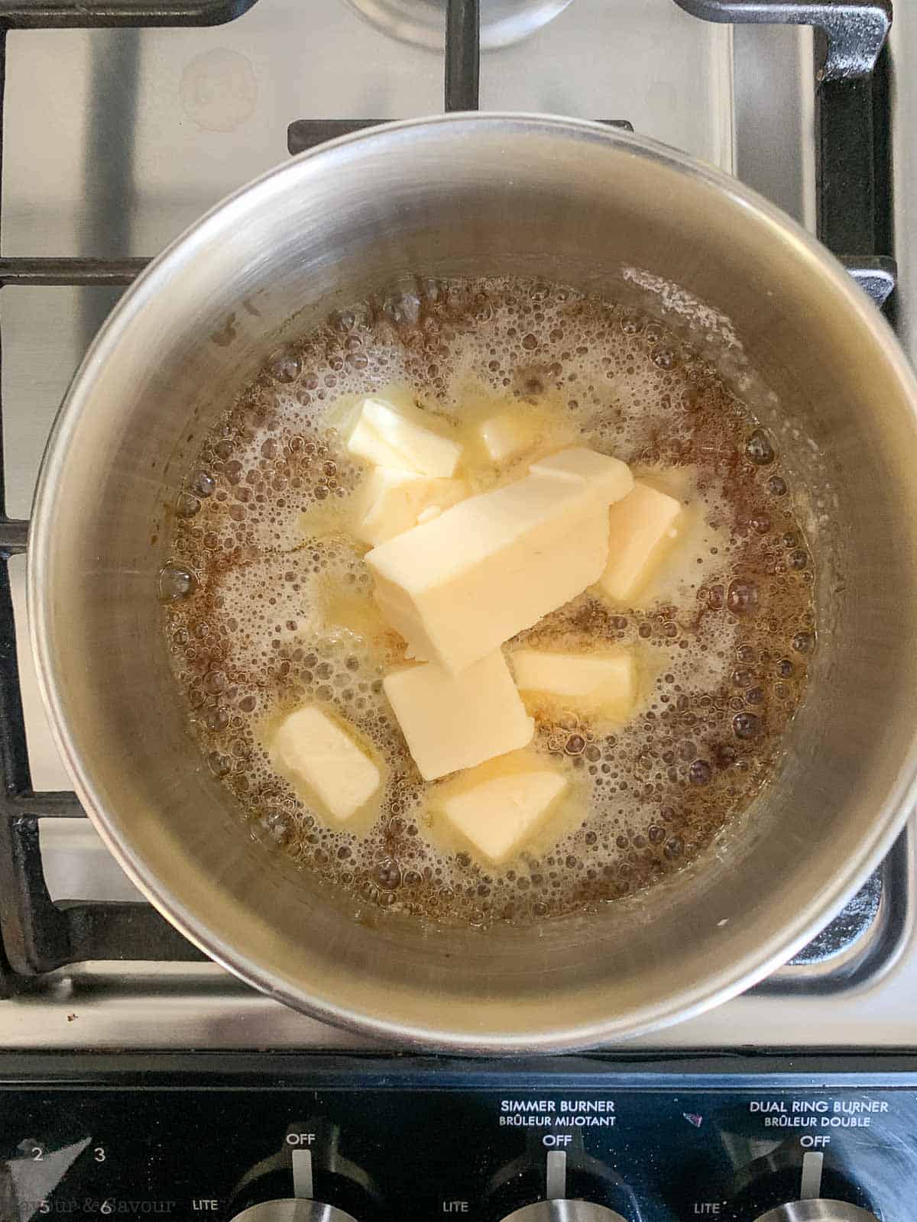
Question: What's the z-distance of the brown caramel liquid at pixel x=341, y=651 from the camera? Roughly is fine.
Answer: 35 centimeters.

Question: Find the distance between the butter cube at pixel x=498, y=561 and the camera. Roughly is fine.
Answer: Looks like 32 centimeters.

Question: What is the distance between the camera and the spot at x=618, y=56? Roughly is fine.
Answer: Depth: 35 centimeters.

Question: Quick one: depth of the spot at x=591, y=816? Roughly is fine.
Answer: Depth: 35 centimeters.

Question: Estimate how far from the lens the spot at x=484, y=222 is. Roughly is fine.
Answer: Around 32 centimeters.

